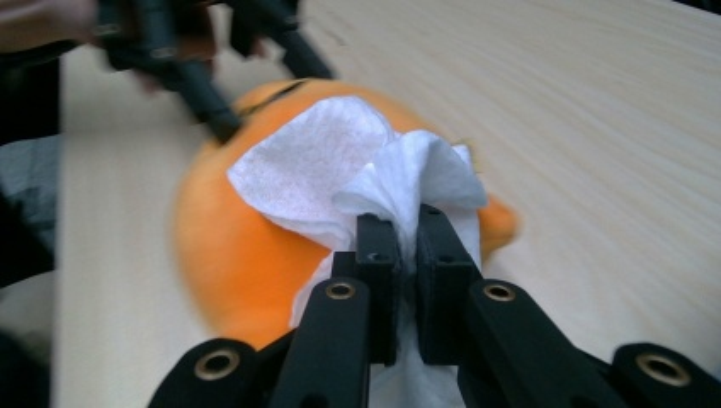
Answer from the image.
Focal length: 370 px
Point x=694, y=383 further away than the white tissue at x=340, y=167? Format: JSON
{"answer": false}
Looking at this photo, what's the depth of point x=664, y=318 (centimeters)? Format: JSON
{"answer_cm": 17.2}
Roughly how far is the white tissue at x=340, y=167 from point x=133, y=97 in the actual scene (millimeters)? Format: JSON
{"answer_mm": 316}
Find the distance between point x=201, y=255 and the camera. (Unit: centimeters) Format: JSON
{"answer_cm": 11.5}
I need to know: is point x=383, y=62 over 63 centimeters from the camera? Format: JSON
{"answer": false}
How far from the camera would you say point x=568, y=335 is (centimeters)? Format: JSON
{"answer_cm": 17.0}
